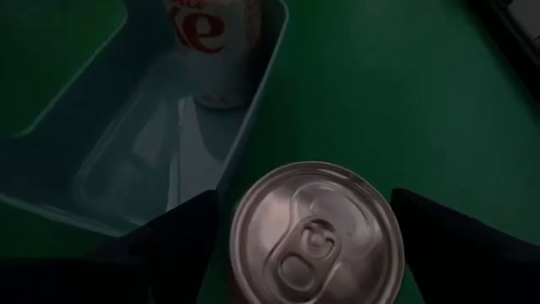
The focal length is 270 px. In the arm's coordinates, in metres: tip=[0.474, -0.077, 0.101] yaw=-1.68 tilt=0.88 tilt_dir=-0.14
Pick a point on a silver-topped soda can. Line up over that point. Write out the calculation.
Silver-topped soda can: at (316, 232)
Spot straight below the gripper: (296, 200)
Offset right in the image ≈ 0.004 m
Offset up in the image ≈ -0.018 m
Image right, in the arm's axes = (cos(yaw), sin(yaw)) = (cos(-1.68), sin(-1.68)) = (-0.109, -0.994)
Image up, in the arm's axes = (-sin(yaw), cos(yaw)) = (0.994, -0.109)
Move = offset right · image right + offset up · image up = 0.004 · (-0.109, -0.994) + (-0.018) · (0.994, -0.109) = (-0.018, -0.002) m
Target = tip + move = (0.474, -0.077) + (-0.018, -0.002) = (0.456, -0.079) m
Length of the move = √((-0.018)² + (-0.002)²) = 0.018 m
Lined up before moving (within 0.02 m)? 0.018 < 0.02, so yes
